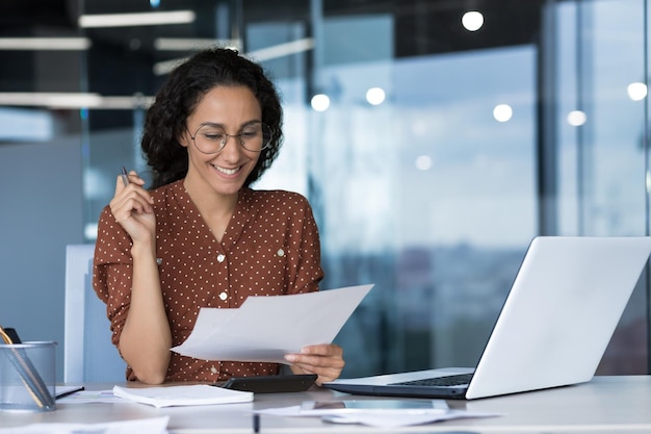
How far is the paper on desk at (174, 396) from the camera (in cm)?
192.8
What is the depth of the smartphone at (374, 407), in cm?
181.0
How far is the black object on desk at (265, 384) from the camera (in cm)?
202.1
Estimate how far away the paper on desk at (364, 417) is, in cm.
174.9
